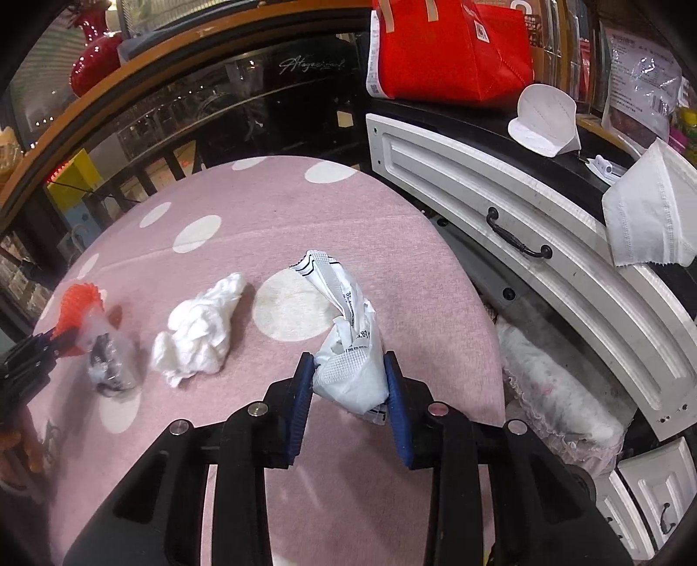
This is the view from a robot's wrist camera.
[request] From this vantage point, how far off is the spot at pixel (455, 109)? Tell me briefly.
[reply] It's 332 millimetres away.
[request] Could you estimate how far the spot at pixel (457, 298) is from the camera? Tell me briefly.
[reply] Close to 168 millimetres.
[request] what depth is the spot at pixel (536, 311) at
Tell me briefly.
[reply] Around 428 millimetres.
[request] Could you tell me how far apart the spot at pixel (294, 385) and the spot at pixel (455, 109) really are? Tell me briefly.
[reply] About 450 millimetres.
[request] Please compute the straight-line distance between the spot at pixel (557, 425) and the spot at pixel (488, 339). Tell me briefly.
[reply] Around 337 millimetres.
